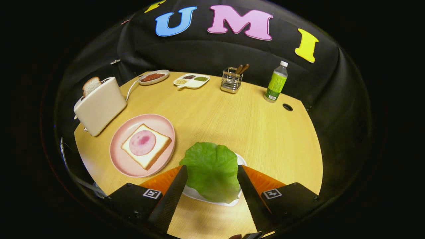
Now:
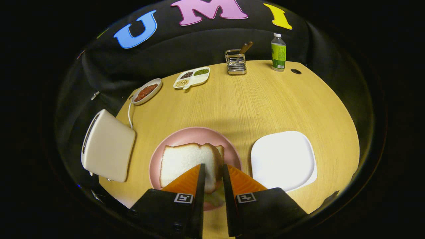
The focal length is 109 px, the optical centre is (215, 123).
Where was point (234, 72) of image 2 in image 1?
[225, 89]
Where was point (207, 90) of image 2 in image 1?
[193, 95]
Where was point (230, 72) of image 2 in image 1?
[222, 87]
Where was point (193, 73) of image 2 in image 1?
[194, 77]
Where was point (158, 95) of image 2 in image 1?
[159, 84]
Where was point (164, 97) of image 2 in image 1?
[162, 87]
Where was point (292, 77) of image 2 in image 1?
[277, 111]
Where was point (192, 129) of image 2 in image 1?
[160, 119]
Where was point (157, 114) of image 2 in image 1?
[148, 99]
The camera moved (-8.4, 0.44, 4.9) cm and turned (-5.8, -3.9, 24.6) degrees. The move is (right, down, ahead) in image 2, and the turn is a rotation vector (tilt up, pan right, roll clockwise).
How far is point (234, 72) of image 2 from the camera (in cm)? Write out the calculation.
Match in image 1: (225, 89)
Lens distortion: too large to triangulate
Estimated depth ≈ 38.0 cm
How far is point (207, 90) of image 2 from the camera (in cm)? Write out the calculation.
Match in image 1: (193, 95)
Lens distortion: too large to triangulate
Estimated depth ≈ 36.8 cm
